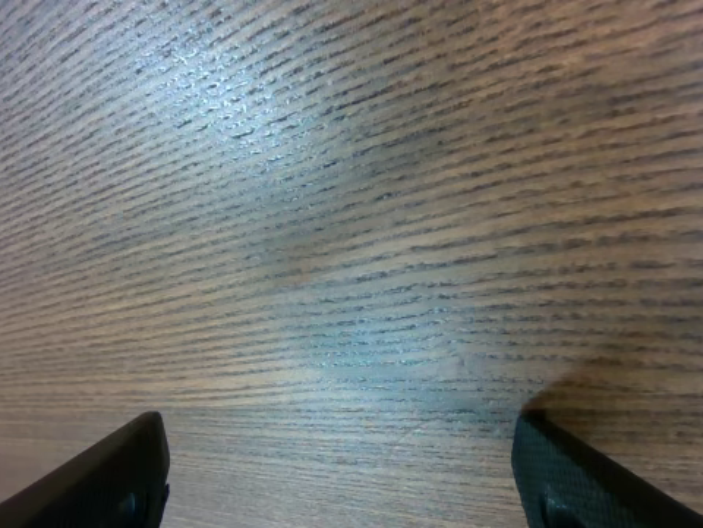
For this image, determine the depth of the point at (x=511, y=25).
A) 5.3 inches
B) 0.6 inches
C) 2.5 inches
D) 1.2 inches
C
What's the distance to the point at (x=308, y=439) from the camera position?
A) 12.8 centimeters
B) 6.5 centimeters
A
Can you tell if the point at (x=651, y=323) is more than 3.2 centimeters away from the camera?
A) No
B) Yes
B
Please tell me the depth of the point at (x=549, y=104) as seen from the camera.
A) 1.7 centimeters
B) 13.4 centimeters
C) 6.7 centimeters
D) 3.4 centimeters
C
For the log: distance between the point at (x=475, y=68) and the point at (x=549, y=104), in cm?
1.2 centimeters
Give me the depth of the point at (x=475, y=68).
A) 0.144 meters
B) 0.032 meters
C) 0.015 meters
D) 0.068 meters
D
